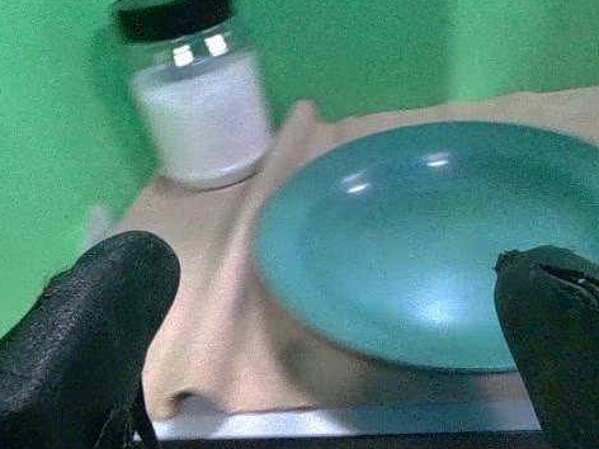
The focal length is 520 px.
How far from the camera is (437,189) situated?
35.4cm

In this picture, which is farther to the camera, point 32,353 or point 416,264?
point 416,264

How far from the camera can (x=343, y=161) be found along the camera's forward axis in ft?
1.23

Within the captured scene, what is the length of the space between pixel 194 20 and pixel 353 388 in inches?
10.70

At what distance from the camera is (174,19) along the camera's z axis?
359 millimetres

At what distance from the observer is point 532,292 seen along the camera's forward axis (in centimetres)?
8.7

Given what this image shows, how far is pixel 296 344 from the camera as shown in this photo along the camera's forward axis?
0.909 feet

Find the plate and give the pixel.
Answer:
(470, 239)

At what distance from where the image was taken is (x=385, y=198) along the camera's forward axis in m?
0.36

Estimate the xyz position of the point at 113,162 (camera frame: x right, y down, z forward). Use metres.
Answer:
(-0.150, -0.049, 0.413)

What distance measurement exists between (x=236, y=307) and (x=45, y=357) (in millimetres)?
239

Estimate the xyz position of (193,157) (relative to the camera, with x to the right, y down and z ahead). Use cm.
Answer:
(-8.6, -5.4, 41.7)

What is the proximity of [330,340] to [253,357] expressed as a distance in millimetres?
45

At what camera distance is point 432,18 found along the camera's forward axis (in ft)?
1.44

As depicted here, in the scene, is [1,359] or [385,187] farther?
[385,187]

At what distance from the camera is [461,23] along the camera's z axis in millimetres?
438

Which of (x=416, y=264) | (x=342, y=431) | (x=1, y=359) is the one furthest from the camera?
(x=416, y=264)

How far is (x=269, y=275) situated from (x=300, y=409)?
0.07m
